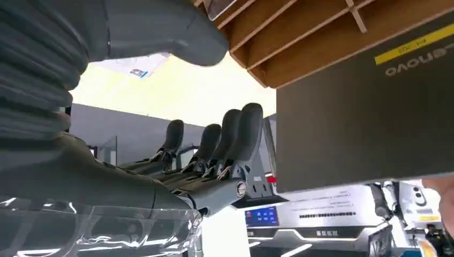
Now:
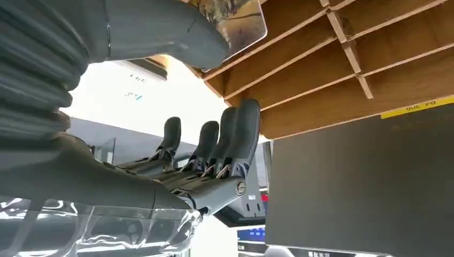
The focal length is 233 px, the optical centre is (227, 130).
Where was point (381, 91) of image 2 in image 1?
[373, 25]
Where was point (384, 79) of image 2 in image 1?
[375, 13]
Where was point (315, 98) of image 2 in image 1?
[313, 43]
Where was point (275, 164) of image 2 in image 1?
[280, 122]
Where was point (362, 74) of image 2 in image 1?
[355, 6]
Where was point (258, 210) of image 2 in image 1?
[264, 191]
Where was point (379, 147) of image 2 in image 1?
[376, 90]
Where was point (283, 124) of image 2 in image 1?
[285, 71]
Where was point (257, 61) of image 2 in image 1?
[258, 9]
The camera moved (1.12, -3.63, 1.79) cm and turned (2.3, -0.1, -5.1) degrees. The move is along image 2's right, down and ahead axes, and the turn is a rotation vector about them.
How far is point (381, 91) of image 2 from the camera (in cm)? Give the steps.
In image 1: (373, 25)
Lens distortion: small
Without the rotation = (373, 25) rotated by (-2.3, 0.1, 5.1) degrees = (379, 49)
Shift in y = 49 - 91 = -42 px
Pixels from centre = 49 - 130 = -81 px
Depth = (focal length · move down - pixels from centre · move ahead) / shift = (233 · (-3.63) - (-81) · 1.79) / (-42) = (-845.79 - (-144.99)) / (-42) = -700.8 / (-42) = 16.7 cm
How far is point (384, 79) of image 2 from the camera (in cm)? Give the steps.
In image 1: (375, 13)
Lens distortion: small
Without the rotation = (375, 13) rotated by (-2.3, 0.1, 5.1) degrees = (382, 38)
Shift in y = 38 - 79 = -41 px
Pixels from centre = 38 - 130 = -92 px
Depth = (focal length · move down - pixels from centre · move ahead) / shift = (233 · (-3.63) - (-92) · 1.79) / (-41) = (-845.79 - (-164.68)) / (-41) = -681.11 / (-41) = 16.6 cm
